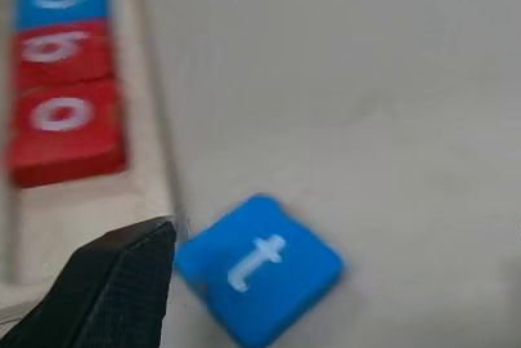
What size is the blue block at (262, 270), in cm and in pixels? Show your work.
True span ~ 3.1 cm
Edge pixels: (219, 221), (301, 315)
Apparent span = sqrt((301 - 219)**2 + (315 - 221)**2) = 125 px
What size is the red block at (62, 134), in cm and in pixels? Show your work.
True span ~ 3.0 cm
Edge pixels: (9, 141), (121, 127)
Apparent span = sqrt((121 - 9)**2 + (141 - 127)**2) = 113 px
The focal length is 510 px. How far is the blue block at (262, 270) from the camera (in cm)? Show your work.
Distance = focal length * true span / apparent span = 510 * 3.1 / 125 = 12.6 cm
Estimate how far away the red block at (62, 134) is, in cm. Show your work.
Distance = focal length * true span / apparent span = 510 * 3.0 / 113 = 13.5 cm
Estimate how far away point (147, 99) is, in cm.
15.6
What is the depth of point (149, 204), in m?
0.132
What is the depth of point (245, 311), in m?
0.111
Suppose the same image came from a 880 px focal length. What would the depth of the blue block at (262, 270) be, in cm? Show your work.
Distance = focal length * true span / apparent span = 880 * 3.1 / 125 = 21.8 cm
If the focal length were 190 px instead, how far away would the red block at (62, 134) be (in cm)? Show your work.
Distance = focal length * true span / apparent span = 190 * 3.0 / 113 = 5.0 cm
